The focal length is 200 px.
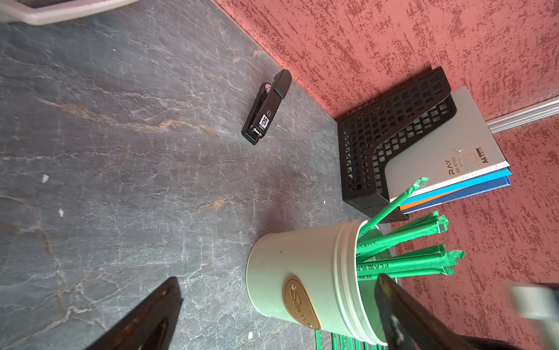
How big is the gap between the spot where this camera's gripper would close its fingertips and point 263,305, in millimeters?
191

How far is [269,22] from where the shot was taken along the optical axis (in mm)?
427

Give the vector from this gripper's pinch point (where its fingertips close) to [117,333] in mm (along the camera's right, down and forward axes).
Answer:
(-52, -2, -32)

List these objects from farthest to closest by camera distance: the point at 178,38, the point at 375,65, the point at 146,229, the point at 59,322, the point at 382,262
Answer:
the point at 375,65, the point at 178,38, the point at 382,262, the point at 146,229, the point at 59,322

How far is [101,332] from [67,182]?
0.121 meters

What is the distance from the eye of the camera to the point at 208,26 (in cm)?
34.3

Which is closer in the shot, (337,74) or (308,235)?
(308,235)

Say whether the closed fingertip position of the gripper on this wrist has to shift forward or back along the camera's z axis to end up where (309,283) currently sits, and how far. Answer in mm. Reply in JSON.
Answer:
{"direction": "forward", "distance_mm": 106}

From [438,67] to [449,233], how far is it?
1.704ft

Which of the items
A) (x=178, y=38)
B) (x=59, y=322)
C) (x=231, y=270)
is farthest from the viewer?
(x=178, y=38)

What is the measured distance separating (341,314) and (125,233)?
214mm

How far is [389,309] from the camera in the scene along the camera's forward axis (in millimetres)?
83

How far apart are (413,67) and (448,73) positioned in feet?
0.327

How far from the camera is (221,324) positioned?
0.749 feet

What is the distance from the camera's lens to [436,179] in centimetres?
44.8

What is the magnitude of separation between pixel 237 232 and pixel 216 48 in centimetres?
29.3

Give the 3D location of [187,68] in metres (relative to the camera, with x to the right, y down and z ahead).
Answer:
(-0.132, -0.144, 0.288)

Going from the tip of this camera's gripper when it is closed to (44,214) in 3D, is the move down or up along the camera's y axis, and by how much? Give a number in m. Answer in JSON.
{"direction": "up", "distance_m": 0.020}

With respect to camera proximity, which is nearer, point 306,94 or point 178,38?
point 178,38

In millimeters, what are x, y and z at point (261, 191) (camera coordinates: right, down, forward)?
(-27, 28, 327)

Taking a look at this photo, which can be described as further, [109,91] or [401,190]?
[401,190]

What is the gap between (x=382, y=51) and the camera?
18.39 inches

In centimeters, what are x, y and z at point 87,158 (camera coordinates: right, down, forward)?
(-17.8, -1.4, 18.3)

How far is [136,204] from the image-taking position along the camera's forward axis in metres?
0.201

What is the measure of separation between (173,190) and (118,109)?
0.099m

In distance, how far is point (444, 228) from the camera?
203 mm

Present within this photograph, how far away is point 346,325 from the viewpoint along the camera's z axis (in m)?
0.176
